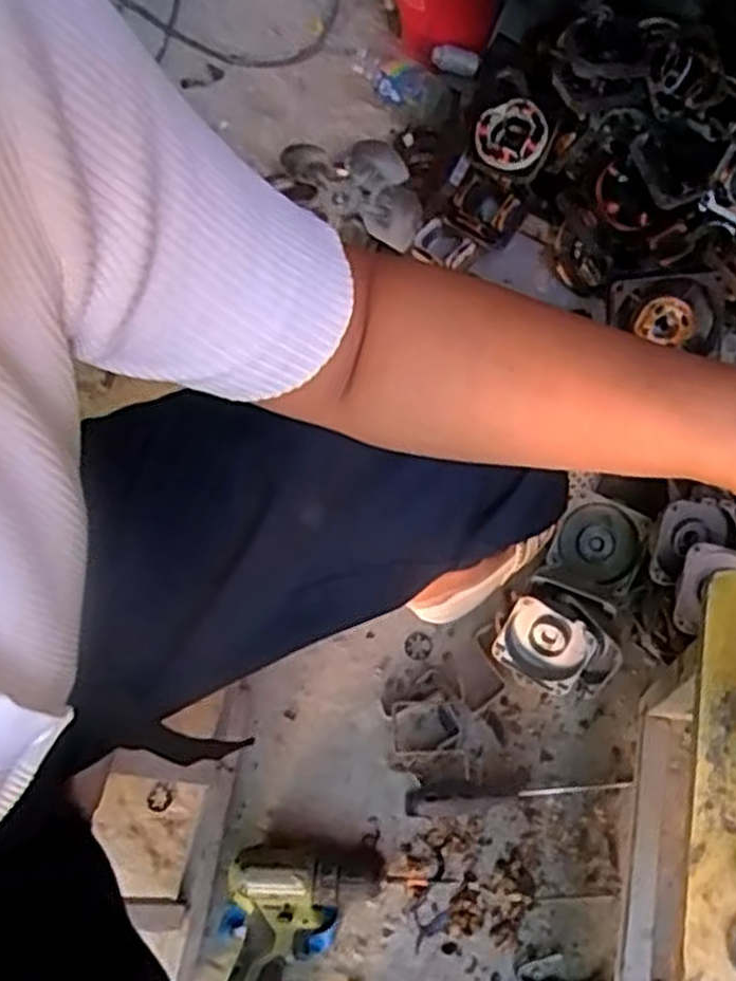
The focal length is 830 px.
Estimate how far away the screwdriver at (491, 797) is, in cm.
80.0
